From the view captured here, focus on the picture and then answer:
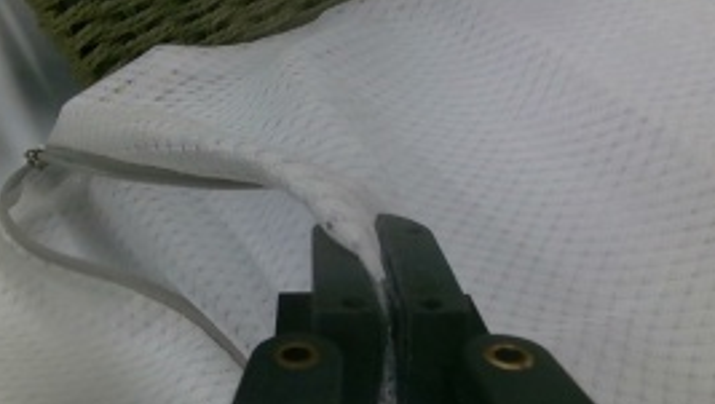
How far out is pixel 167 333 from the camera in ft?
0.624

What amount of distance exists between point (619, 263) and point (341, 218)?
0.120 m

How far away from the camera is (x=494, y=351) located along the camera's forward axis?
0.238ft

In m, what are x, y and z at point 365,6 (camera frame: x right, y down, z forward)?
(0.003, -0.096, 0.290)

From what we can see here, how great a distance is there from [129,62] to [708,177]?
22.7 cm

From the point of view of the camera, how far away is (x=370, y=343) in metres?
0.080

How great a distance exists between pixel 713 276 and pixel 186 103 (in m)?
0.203

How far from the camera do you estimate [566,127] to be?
228mm

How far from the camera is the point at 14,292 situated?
0.694ft

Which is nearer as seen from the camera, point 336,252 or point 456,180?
point 336,252

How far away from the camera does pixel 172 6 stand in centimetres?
24.5

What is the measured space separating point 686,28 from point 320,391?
25.3 cm

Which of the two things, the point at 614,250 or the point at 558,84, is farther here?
the point at 558,84

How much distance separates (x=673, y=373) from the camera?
0.551 ft

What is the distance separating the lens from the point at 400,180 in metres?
0.221

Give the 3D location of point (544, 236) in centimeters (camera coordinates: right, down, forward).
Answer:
(6.2, 1.2, 20.0)

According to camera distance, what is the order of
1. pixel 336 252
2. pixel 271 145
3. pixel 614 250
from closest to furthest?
1. pixel 336 252
2. pixel 614 250
3. pixel 271 145
